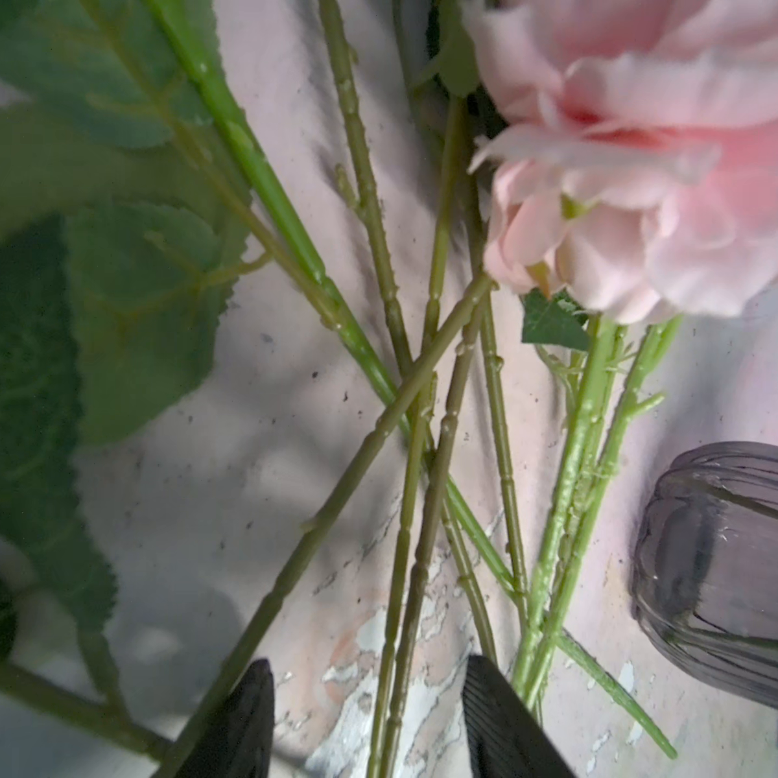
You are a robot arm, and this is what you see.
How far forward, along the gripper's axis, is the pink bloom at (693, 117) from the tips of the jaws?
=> Around 0.3 inches forward.
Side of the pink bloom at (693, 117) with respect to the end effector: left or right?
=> My answer: right.
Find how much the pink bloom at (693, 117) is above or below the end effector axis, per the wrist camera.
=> Looks like 3.8 inches up.
